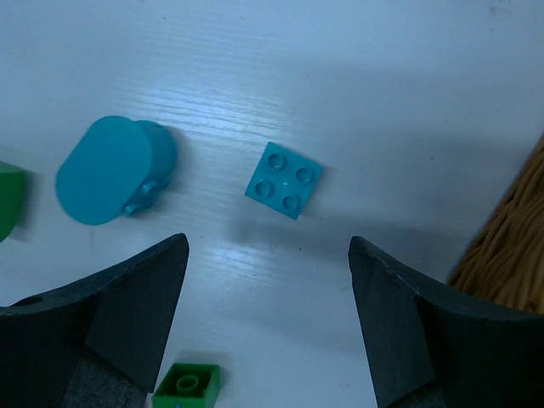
Prompt: Suppose this picture is shown in an ordinary, unmirrored preview. Does the small green lego at pixel (x=189, y=382) appear on the left or right side of the square teal lego at pixel (x=284, y=180)?
Response: left

Prompt: Suppose a hand passes sideways just in front of the lens, blocking the square teal lego at pixel (x=284, y=180) earlier than the rounded teal lego at pixel (x=115, y=170). From which side, left or right, did it enter?
Response: right

Prompt: If the items were listed from top to bottom as they appear in the image, would the small green lego at pixel (x=189, y=382) come after the rounded teal lego at pixel (x=115, y=170)?
Response: yes

Prompt: Would a small pan to the left move the small green lego at pixel (x=189, y=382) closer to the edge of the picture?
Response: no

